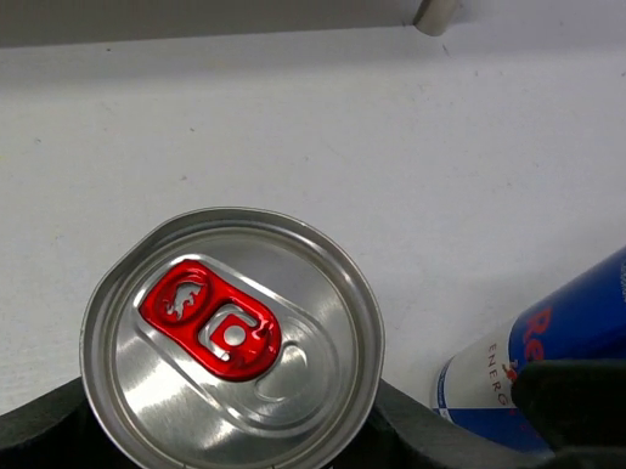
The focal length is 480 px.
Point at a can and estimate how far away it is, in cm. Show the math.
Location: (232, 340)
Opposite edges: (132, 461), (335, 243)
Size in pixels = √((335 - 132)² + (461 - 243)²) = 298 px
Real size ≈ 5.6 cm
Distance from the camera = focal length · real size / size in pixels = 480 · 5.6 / 298 = 9.0 cm
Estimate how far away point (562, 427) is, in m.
0.110
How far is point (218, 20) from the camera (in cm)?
32.2
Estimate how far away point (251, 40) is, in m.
0.318
